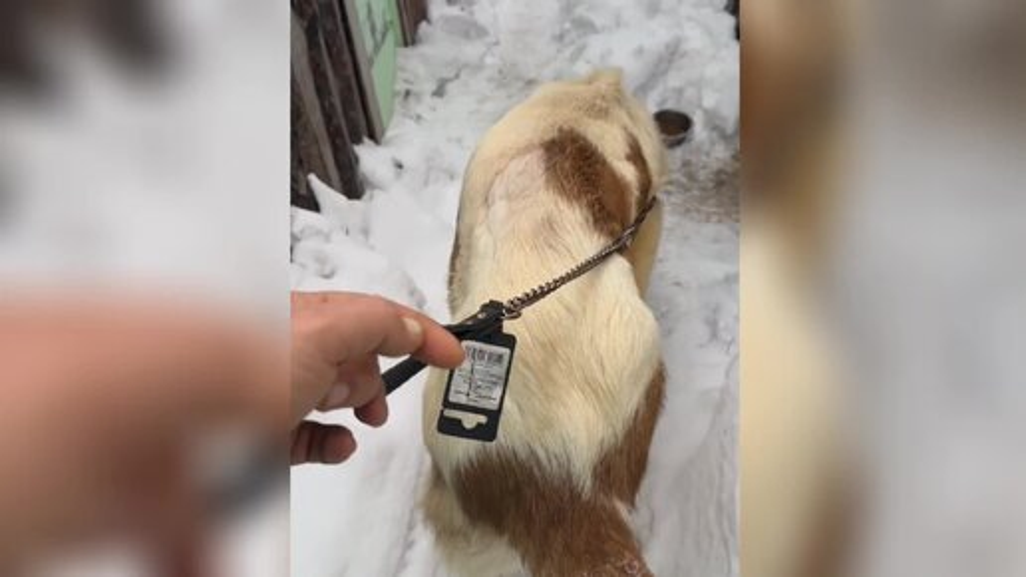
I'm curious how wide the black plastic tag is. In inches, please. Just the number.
1.9
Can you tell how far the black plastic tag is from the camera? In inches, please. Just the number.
45.6
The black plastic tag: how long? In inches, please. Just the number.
3.7
